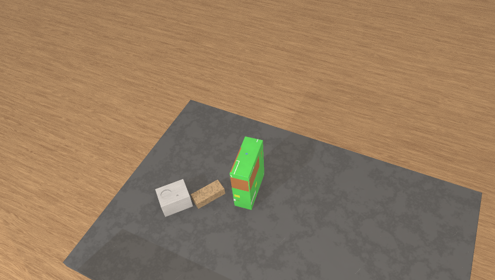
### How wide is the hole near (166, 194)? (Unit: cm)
Approx. 3.1 cm.

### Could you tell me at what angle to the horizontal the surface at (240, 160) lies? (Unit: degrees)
Approx. 0°.

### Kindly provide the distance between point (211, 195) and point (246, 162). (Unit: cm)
Approx. 17.3 cm.

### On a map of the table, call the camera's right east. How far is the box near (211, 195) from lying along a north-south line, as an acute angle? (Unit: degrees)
Approx. 61°.

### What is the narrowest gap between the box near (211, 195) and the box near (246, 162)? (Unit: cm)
Approx. 3.9 cm.

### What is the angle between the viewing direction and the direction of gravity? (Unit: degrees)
Approx. 40°.

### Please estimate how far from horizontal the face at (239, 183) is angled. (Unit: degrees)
Approx. 90°.

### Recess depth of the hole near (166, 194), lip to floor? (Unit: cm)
Approx. 0.4 cm.

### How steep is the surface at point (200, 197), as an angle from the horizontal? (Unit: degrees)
Approx. 1°.

